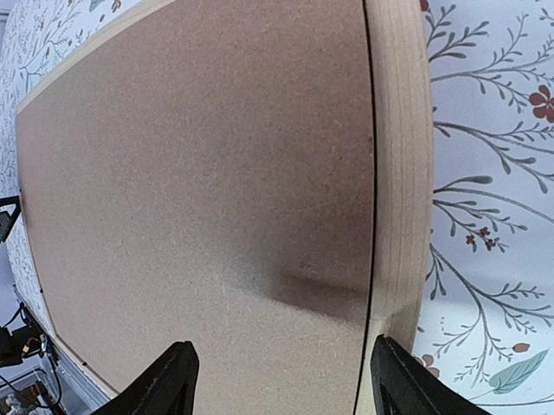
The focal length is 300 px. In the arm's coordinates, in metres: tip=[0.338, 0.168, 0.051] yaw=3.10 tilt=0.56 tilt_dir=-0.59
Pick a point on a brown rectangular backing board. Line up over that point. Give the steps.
Brown rectangular backing board: at (195, 156)
Going straight down, the gripper lands at: (307, 327)
Offset right in the picture ≈ -0.052 m
Offset up in the picture ≈ 0.070 m
Picture right, in the arm's axes = (cos(yaw), sin(yaw)) = (cos(3.10), sin(3.10)) = (-0.999, 0.042)
Picture up, in the arm's axes = (-sin(yaw), cos(yaw)) = (-0.042, -0.999)
Move = offset right * picture right + offset up * picture up = -0.052 * (-0.999, 0.042) + 0.070 * (-0.042, -0.999) = (0.049, -0.072) m
New position = tip + move = (0.338, 0.168) + (0.049, -0.072) = (0.387, 0.096) m
Distance to move = sqrt(0.049^2 + (-0.072)^2) = 0.087 m
Lined up to begin with (within 0.02 m)? 0.087 >= 0.02, so no
